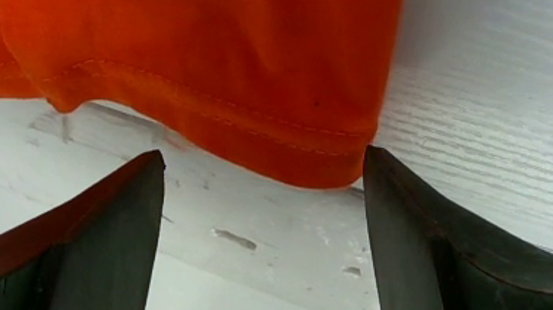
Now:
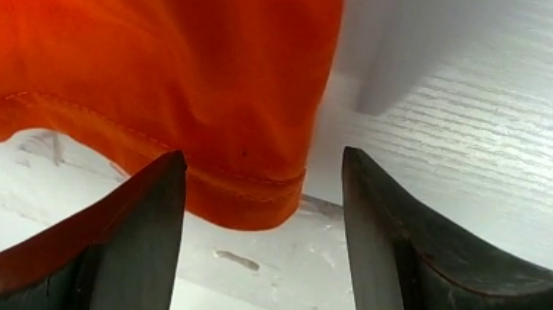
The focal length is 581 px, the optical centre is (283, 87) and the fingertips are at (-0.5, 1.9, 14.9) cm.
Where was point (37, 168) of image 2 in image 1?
[46, 148]
